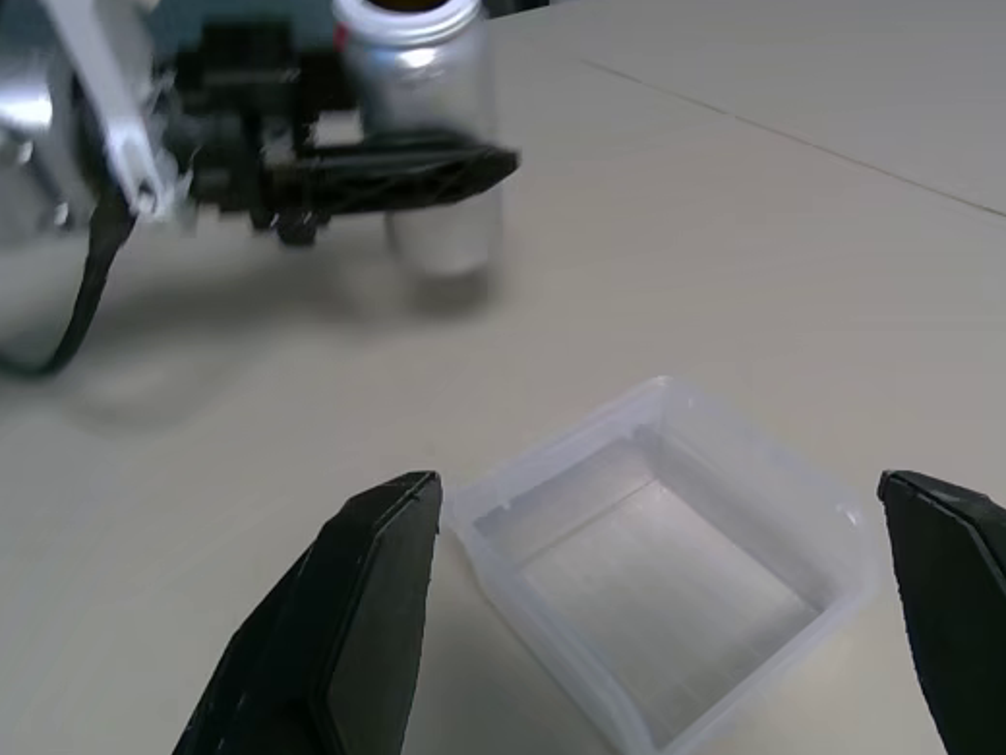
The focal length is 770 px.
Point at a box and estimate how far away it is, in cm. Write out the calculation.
Location: (660, 573)
Endpoints: (534, 657), (776, 443)
Size in pixels = sqrt((776 - 534)^2 + (657 - 443)^2) = 323 px
Physical size: about 12.3 cm
Depth = focal length * physical size / size in pixels = 770 * 12.3 / 323 = 29.3 cm
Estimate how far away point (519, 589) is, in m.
0.259
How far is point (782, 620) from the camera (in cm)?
26.6
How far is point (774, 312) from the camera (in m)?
0.399
